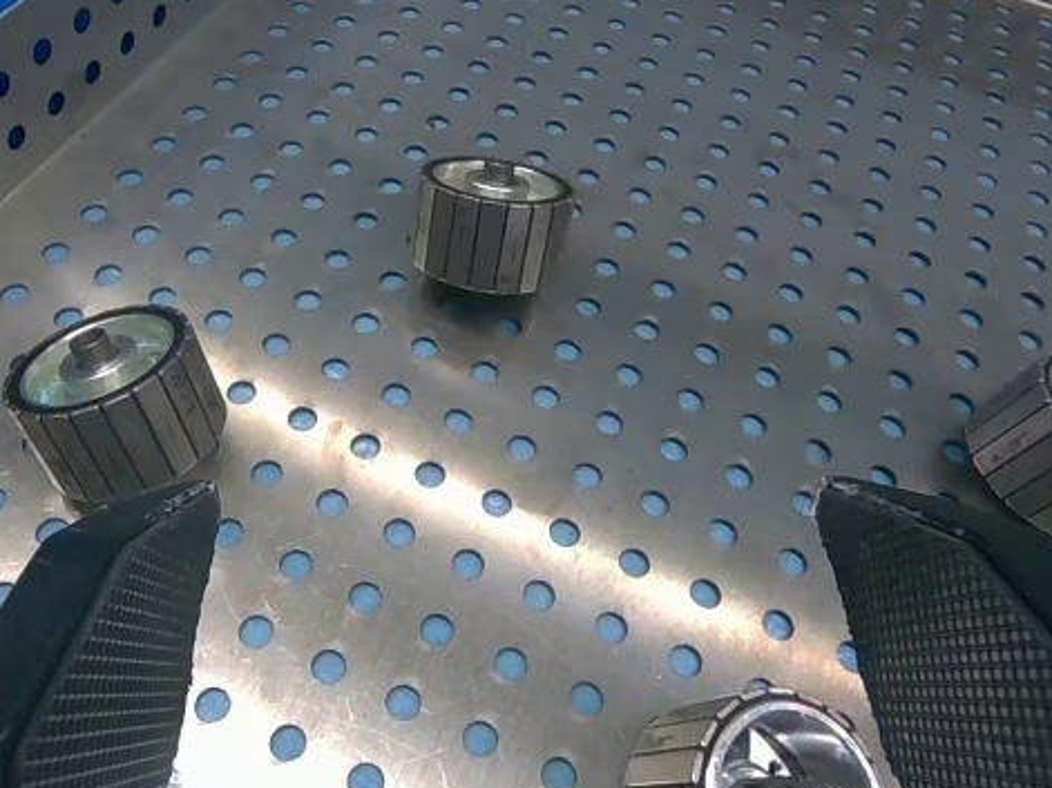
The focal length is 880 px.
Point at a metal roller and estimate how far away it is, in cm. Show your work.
Position in the image: (119, 407)
Edges: (34, 447), (205, 361)
Apparent size = sqrt((205 - 34)**2 + (447 - 361)**2) = 191 px
True size ~ 3.7 cm
Depth = focal length * true size / apparent size = 880 * 3.7 / 191 = 17.0 cm
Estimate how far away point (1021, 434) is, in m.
0.201
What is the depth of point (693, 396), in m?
0.225
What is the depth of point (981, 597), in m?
0.073
